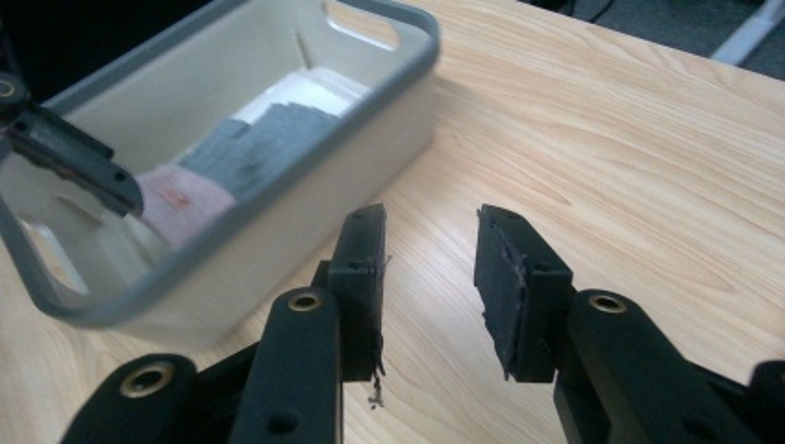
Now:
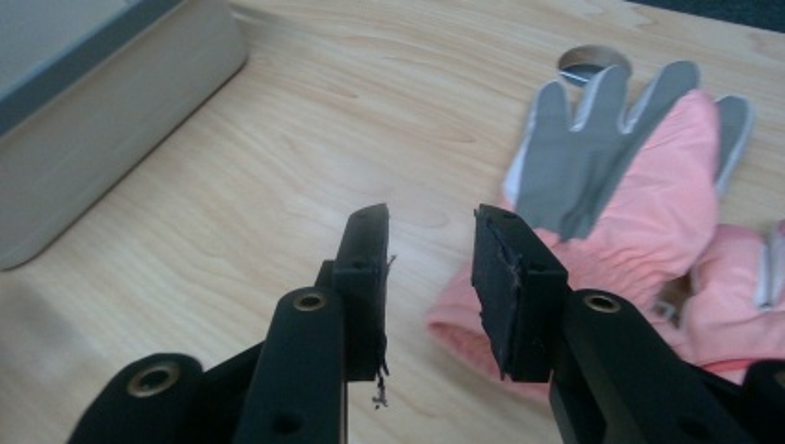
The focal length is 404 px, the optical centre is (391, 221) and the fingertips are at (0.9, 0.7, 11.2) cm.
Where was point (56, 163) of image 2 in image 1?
[261, 255]
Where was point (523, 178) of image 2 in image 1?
out of view
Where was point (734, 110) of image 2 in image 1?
out of view
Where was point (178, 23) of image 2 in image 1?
[398, 109]
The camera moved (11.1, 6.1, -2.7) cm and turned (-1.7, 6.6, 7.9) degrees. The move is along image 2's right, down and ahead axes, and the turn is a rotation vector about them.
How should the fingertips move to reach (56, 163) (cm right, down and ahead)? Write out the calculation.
Match in image 1: (261, 255)
Lens distortion: small
Without the rotation = (261, 255) rotated by (1.7, -6.6, -7.9) degrees = (213, 266)
Disparity in x = 213 − 56 = 157 px
Pixels from centre = 213 − 391 = -178 px
Depth = (focal length × move right − pixels from centre × move ahead) ÷ disparity = (404 × 11.1 − (-178) × (-2.7)) ÷ 157 = (4484.4 − 480.6) ÷ 157 = 4003.8 ÷ 157 = 25.5 cm
Right of the camera ≈ -21.4 cm
Down from the camera ≈ -3.7 cm
Offset = (right, down, depth) − fingertips = (-21.4, -3.7, 25.5) − (0.9, 0.7, 11.2) = (-22.3, -4.4, 14.3) cm
Between the fingers? no
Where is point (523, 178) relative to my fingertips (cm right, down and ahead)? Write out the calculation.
Match in image 1: out of view, so can't triangulate
Depth by eye ≈ 21.4 cm
Right of the camera = (x − centre x) × depth ÷ focal length = (523 − 391) × 21.4 ÷ 404 = 7.0 cm
Down from the camera = (y − centre y) × depth ÷ focal length = (178 − 221) × 21.4 ÷ 404 = -2.3 cm
Offset = (right, down, depth) − fingertips = (7.0, -2.3, 21.4) − (0.9, 0.7, 11.2) = (6.1, -3.0, 10.2) cm
Between the fingers? no
